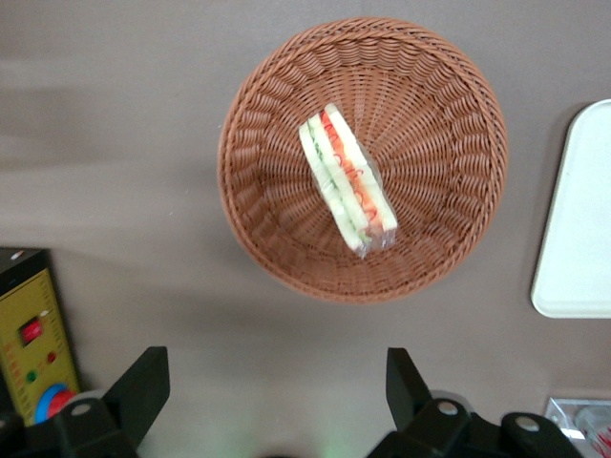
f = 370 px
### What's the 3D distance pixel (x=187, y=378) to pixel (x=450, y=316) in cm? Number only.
39

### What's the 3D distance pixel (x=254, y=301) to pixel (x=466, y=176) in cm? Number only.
30

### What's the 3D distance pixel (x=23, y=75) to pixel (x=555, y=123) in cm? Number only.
59

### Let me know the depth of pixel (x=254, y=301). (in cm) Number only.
50

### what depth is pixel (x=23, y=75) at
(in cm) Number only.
41

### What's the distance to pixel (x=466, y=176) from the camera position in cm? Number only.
40

